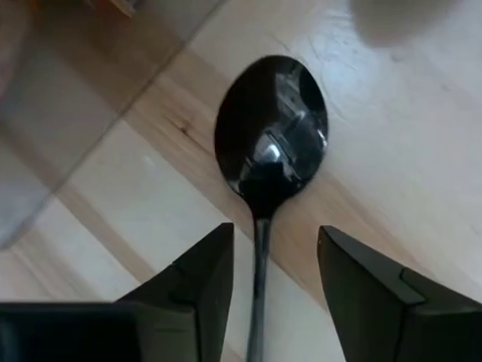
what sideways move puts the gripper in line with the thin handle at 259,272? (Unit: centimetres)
0.6 cm to the left
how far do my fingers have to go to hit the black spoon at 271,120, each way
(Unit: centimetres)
0.2 cm to the left, 3.6 cm up, 1.9 cm forward
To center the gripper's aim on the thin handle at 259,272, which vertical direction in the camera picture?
Down
